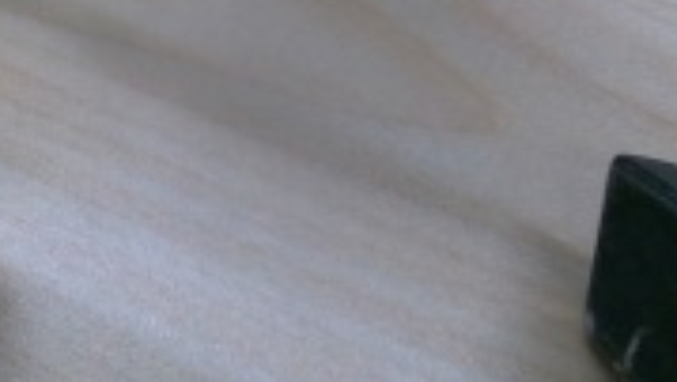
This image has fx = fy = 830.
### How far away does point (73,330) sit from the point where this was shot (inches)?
3.9

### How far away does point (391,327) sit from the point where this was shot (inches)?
4.2

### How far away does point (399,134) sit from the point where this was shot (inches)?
4.7

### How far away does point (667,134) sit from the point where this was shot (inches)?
4.9

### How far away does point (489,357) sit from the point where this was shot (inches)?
4.2

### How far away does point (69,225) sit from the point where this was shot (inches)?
4.1

